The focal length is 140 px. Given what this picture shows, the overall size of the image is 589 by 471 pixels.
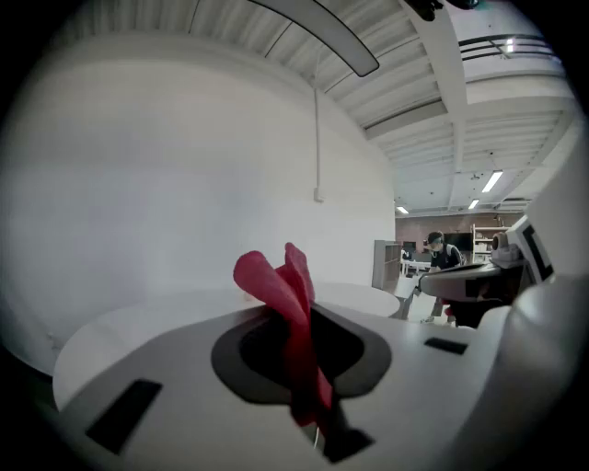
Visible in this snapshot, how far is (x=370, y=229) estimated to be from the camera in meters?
1.416

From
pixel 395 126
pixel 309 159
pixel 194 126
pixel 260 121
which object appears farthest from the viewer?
pixel 395 126

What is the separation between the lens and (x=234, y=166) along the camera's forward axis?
2.024 feet

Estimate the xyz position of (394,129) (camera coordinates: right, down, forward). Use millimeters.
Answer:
(1166, -1253, 1184)

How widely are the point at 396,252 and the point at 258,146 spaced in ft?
6.594

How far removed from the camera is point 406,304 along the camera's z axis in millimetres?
1076

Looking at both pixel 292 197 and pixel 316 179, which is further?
pixel 316 179

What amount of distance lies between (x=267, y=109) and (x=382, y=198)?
5.569 feet

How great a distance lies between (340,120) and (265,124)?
3.128 feet

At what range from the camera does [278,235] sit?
76.3cm

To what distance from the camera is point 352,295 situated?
0.626 meters

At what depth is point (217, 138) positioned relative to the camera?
55.8 centimetres

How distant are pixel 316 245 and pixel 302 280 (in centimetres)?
84.4

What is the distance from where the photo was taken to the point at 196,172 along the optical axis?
0.517 metres

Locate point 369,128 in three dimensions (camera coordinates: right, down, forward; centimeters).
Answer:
(98.7, -142.6, 144.0)

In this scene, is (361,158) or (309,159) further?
(361,158)

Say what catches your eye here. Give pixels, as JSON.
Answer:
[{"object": "person", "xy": [441, 253]}]

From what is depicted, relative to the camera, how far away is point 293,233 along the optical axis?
32.30 inches
